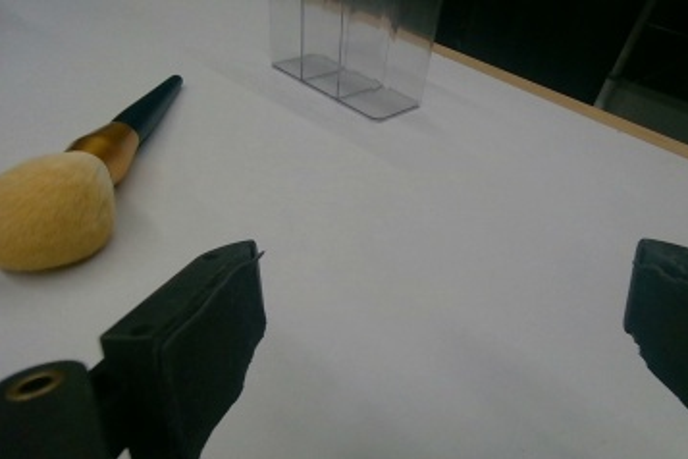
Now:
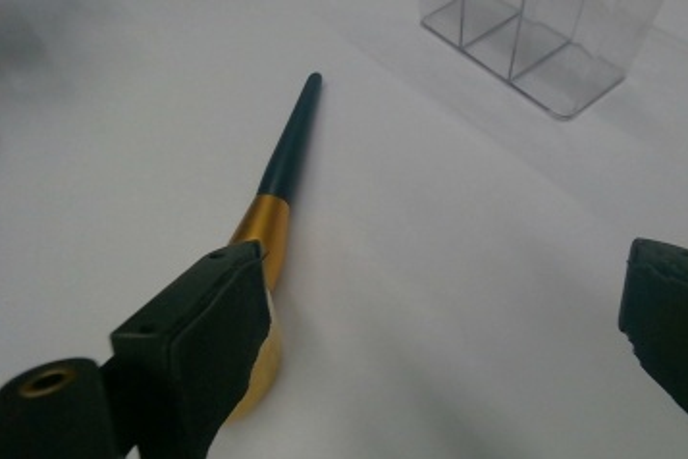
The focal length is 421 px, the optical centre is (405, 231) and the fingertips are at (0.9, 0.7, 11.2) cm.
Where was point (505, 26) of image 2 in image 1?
[335, 74]
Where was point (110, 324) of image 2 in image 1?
out of view
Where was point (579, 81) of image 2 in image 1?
[387, 103]
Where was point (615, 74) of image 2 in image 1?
[411, 103]
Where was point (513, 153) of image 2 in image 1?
[339, 136]
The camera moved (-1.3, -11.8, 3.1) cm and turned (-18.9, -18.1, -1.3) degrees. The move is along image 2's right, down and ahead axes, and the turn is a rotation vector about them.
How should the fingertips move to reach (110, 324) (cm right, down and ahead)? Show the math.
In image 1: out of view, so can't triangulate
Estimated depth ~ 18.8 cm
Right of the camera = (x - centre x) * depth / focal length = (110 - 405) * 18.8 / 421 = -13.2 cm
Down from the camera = (y - centre y) * depth / focal length = (324 - 231) * 18.8 / 421 = 4.2 cm
From the fingertips = (right, down, depth) - fingertips = (-13.2, 4.2, 18.8) - (0.9, 0.7, 11.2) = (-14.1, 3.5, 7.6) cm
Would the fingertips close on that exact spot? no
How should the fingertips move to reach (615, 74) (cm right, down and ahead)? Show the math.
In image 1: (411, 103)
Lens distortion: small
Without the rotation = (411, 103) rotated by (18.9, 18.1, 1.3) degrees = (571, -87)
Parallax in y = -87 - 74 = -161 px
Pixels from centre = -87 - 231 = -318 px
Depth = (focal length * move down - pixels from centre * move ahead) / parallax = (421 * (-11.8) - (-318) * 3.1) / (-161) = (-4967.8 - (-985.8)) / (-161) = -3982 / (-161) = 24.7 cm
Right of the camera ~ 12.5 cm
Down from the camera ~ -9.3 cm
From the fingertips = (right, down, depth) - fingertips = (12.5, -9.3, 24.7) - (0.9, 0.7, 11.2) = (11.6, -10.0, 13.5) cm
Would the fingertips close on that exact spot? no
